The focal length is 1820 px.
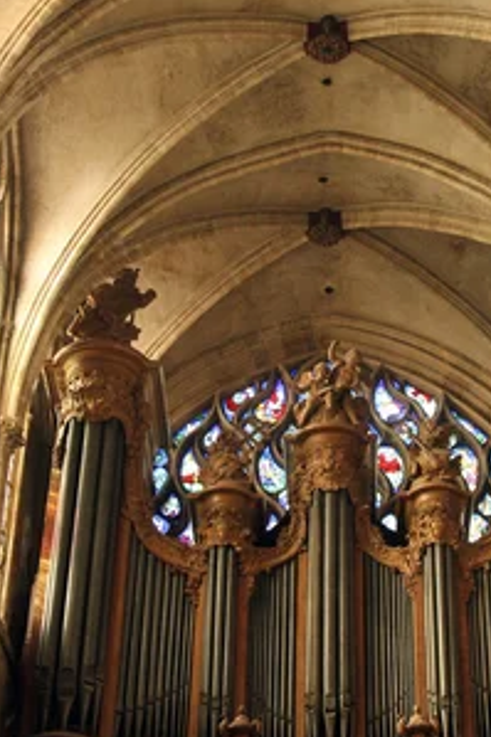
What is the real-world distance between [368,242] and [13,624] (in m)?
7.15

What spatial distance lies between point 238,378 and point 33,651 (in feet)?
21.3

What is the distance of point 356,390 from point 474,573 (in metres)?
3.05

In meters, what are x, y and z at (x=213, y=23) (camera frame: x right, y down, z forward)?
(-0.36, -3.90, 20.53)

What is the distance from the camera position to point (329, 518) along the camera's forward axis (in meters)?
21.5

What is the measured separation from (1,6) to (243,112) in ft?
14.1

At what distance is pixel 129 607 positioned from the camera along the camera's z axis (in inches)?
830

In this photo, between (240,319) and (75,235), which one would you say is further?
(240,319)

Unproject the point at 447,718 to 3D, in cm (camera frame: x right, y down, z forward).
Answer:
(220, 380, 1980)

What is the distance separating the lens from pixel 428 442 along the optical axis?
22352 millimetres

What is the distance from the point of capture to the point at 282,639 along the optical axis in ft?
68.9

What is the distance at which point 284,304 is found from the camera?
25.8 metres

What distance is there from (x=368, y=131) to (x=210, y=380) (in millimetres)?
5119

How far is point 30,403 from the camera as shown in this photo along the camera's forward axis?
21.8 m

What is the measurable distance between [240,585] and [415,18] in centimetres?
684

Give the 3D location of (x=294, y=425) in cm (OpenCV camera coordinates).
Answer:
(65, 75, 2409)

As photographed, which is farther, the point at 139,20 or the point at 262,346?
the point at 262,346

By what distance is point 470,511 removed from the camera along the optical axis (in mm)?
23828

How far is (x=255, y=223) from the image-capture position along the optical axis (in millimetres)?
23827

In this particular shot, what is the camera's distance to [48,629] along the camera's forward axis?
20318 mm
